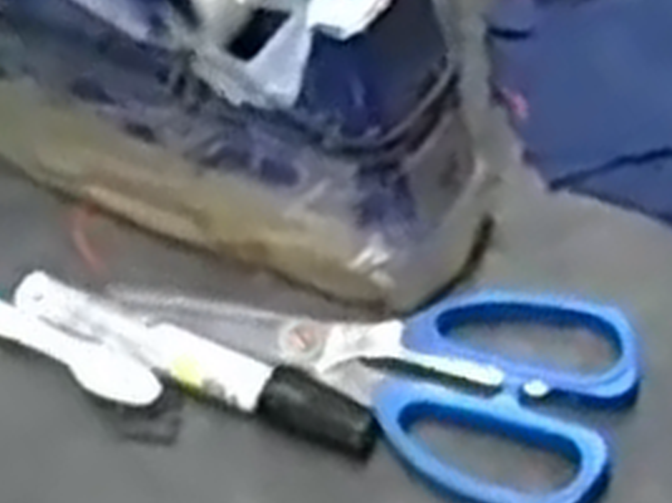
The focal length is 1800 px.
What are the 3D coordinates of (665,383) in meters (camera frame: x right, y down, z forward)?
(0.107, 0.043, 0.581)

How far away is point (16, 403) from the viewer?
0.60 metres

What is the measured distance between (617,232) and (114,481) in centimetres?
19.0

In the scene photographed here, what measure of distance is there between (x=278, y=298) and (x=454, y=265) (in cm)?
6.1

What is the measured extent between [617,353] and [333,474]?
100 mm

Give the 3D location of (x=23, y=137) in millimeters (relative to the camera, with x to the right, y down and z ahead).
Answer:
(-114, -42, 667)

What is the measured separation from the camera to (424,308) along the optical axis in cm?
60.6

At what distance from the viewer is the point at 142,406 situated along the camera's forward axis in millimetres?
589

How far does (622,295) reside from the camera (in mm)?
599

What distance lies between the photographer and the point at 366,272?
60.0cm

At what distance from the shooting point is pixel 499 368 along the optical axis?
582mm

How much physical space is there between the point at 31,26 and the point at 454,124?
0.472 ft

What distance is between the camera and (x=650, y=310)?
593 mm

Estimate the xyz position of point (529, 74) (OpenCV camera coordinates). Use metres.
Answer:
(0.071, -0.065, 0.663)

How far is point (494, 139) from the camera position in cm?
65.4

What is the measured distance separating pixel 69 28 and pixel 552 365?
0.629ft

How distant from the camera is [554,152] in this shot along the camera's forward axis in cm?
64.7

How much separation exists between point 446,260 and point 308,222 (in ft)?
0.17
